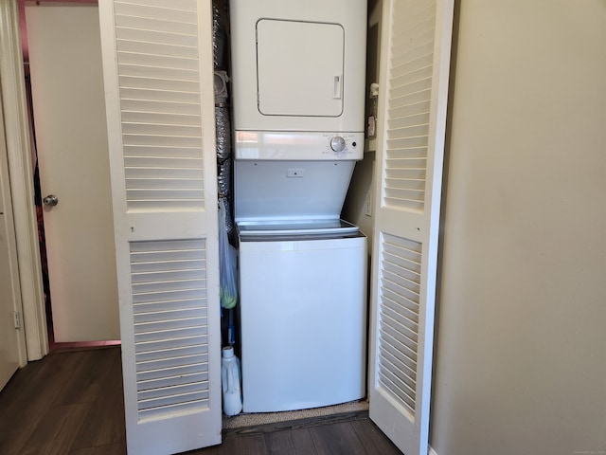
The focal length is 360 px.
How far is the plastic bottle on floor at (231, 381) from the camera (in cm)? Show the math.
Endpoints: (228, 345), (232, 416)
Actual size ~ 31.9 cm
Size in the image = sqrt((232 - 228)**2 + (416 - 345)**2) = 71 px
Distance from the camera = focal length * actual size / size in the image = 360 * 31.9 / 71 = 161.7 cm
